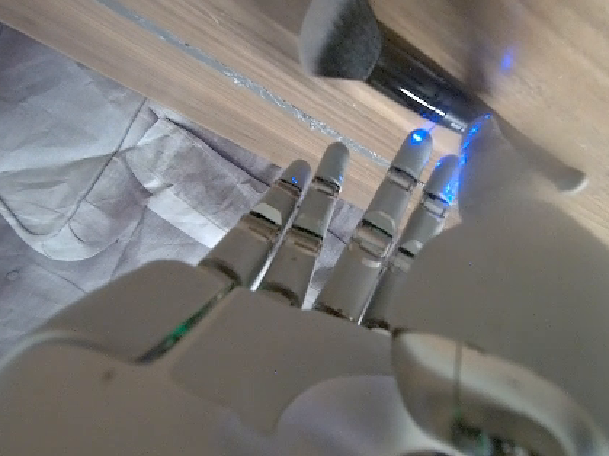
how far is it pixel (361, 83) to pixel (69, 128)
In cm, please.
approx. 42.4 cm
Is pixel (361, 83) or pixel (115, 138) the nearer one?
pixel (361, 83)
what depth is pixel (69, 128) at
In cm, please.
approx. 44.9 cm
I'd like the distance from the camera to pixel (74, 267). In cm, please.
approx. 45.5 cm
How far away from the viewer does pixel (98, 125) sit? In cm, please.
approx. 45.4 cm
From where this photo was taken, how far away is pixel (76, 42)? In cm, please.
approx. 35.1 cm
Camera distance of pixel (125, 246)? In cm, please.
approx. 47.0 cm
